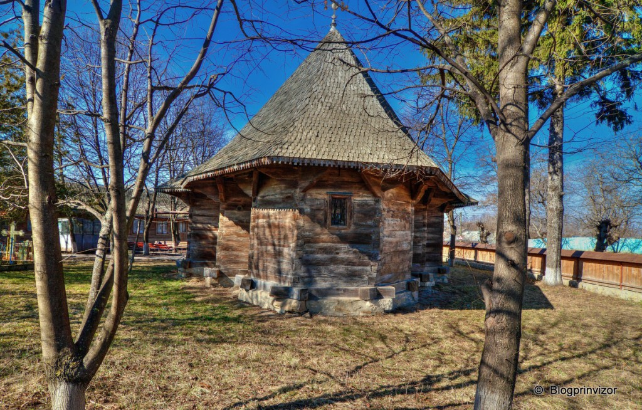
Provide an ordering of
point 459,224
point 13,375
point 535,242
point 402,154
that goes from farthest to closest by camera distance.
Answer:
point 459,224 → point 535,242 → point 402,154 → point 13,375

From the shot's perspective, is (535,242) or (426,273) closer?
(426,273)

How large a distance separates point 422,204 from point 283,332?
7.31m

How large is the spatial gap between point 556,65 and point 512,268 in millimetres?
4428

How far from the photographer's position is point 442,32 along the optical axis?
12.2 ft

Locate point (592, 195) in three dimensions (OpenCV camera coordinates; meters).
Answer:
(25.77, -0.92, 29.88)

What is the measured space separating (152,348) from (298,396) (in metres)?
2.76

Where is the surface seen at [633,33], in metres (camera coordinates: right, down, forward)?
(9.85, -5.40, 9.93)

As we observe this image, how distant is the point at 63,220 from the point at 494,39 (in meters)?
29.0

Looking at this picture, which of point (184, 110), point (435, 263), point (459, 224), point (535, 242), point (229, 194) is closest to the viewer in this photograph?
point (184, 110)

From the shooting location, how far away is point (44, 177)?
252 cm

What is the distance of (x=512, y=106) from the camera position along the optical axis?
10.4 feet

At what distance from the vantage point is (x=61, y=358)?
263 centimetres

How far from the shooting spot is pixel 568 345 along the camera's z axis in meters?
6.27

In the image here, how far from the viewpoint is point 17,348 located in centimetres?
483

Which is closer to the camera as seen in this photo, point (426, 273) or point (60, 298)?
point (60, 298)

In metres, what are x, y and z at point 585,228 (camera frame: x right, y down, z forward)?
(30.11, 2.67, 35.81)

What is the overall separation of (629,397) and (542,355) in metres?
1.41

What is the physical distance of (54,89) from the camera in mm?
2551

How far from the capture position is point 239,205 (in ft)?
33.5

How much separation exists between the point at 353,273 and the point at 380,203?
1876 mm

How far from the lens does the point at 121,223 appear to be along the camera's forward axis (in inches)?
105

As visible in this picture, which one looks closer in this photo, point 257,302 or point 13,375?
point 13,375
